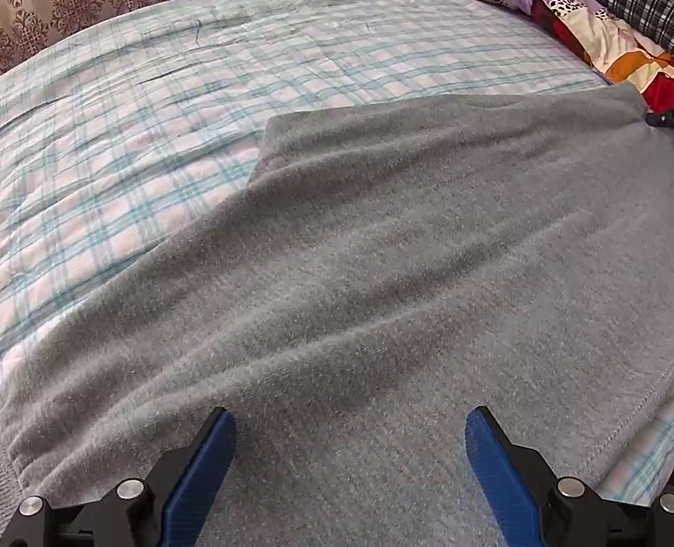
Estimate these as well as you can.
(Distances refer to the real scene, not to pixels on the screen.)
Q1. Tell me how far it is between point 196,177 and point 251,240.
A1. approx. 7.7cm

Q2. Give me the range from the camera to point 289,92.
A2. approx. 30.1cm

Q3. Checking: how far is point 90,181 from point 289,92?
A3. approx. 17.8cm

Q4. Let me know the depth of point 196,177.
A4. approx. 23.5cm

